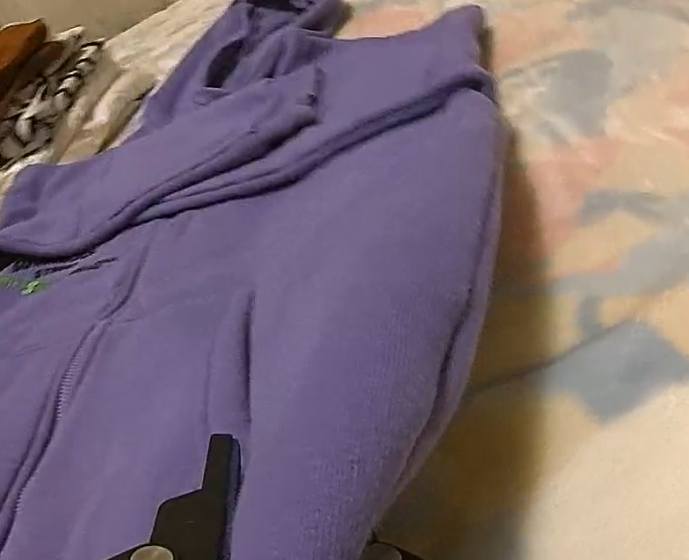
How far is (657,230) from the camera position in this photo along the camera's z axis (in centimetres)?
25.3

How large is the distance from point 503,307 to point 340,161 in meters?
0.155

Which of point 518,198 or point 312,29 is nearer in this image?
point 518,198

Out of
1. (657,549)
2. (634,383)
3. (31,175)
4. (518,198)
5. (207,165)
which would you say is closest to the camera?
(657,549)

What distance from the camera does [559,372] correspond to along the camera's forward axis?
22.7cm

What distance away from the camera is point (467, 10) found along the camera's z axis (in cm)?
46.1

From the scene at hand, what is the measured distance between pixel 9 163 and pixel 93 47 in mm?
225

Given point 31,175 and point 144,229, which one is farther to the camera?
point 31,175

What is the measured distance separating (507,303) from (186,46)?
800 millimetres

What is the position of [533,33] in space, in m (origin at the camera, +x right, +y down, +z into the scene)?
(0.174, -0.218, 0.430)

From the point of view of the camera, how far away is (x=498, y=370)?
0.240m

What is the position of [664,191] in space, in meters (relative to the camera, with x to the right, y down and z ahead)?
(0.183, -0.052, 0.266)

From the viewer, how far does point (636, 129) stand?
0.998 feet

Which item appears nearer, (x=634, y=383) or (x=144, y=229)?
(x=634, y=383)

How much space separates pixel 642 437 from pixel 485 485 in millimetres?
69

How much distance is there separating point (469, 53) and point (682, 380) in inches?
11.40

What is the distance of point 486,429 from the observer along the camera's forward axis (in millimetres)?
223

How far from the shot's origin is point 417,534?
20.2 centimetres

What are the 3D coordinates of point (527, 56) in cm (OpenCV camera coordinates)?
(15.7, -18.4, 40.7)

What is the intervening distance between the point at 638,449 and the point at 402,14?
524mm

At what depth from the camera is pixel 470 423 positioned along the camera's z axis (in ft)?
0.749

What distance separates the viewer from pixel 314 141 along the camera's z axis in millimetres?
378

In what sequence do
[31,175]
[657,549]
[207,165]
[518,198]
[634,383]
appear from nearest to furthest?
[657,549] < [634,383] < [518,198] < [207,165] < [31,175]
